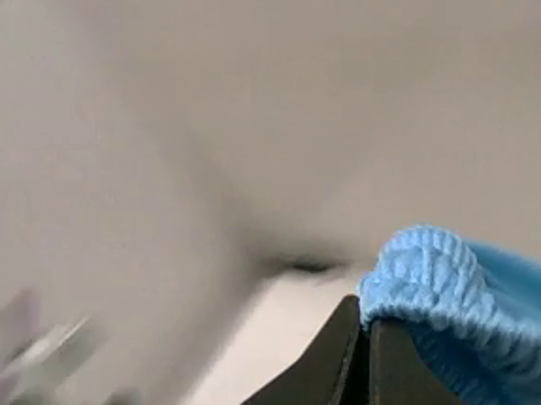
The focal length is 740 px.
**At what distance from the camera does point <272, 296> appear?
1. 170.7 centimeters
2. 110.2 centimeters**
2

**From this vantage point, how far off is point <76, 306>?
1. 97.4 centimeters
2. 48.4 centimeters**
1

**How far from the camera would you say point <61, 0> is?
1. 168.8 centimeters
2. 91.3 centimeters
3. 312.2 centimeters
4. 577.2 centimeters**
2

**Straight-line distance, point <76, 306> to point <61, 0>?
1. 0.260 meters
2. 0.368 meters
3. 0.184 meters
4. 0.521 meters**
2

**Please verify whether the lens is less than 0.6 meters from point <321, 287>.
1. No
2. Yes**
1

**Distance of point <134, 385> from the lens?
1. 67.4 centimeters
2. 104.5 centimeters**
2

